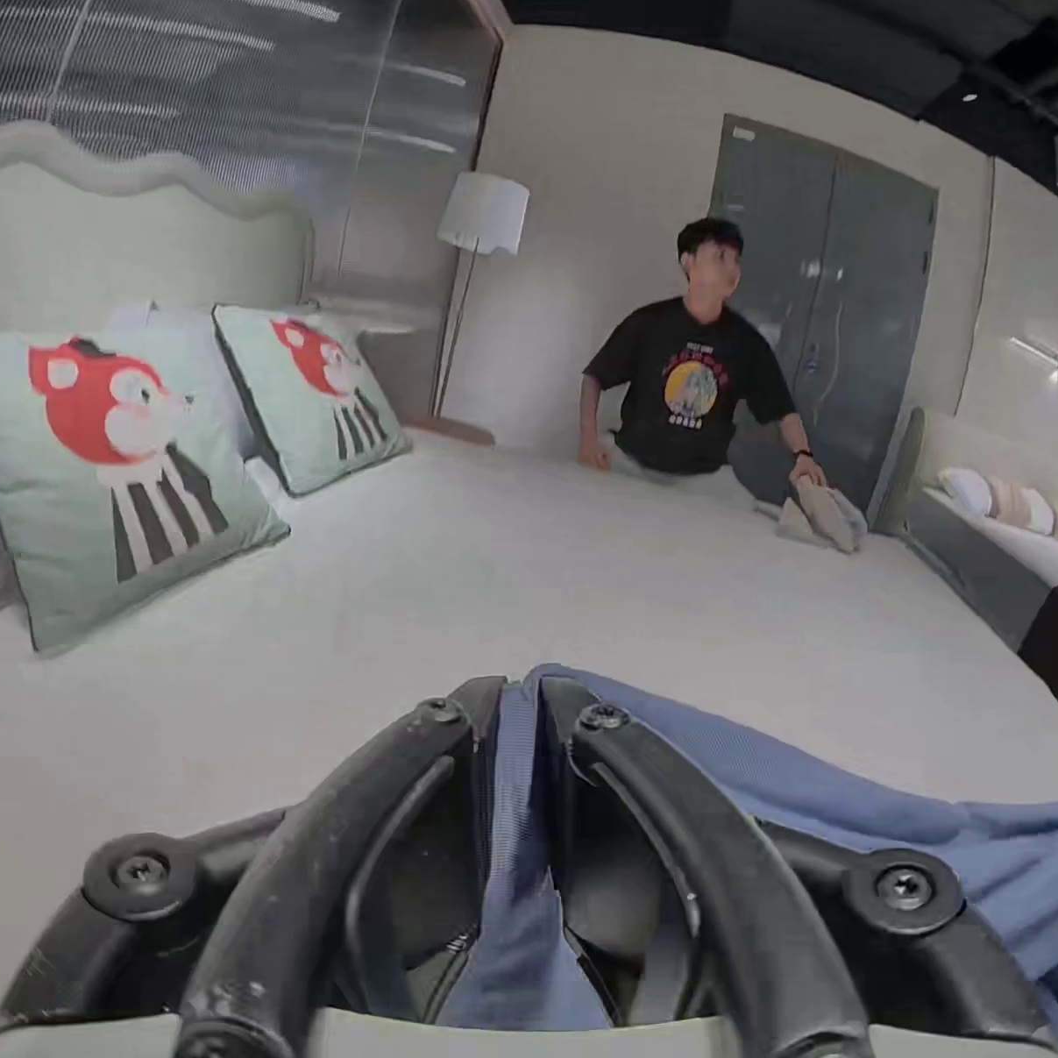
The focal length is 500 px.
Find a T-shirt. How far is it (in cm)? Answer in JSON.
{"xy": [687, 371], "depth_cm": 143.9}
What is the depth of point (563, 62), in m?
2.323
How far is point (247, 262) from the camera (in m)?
1.102
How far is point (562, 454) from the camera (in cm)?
295.8
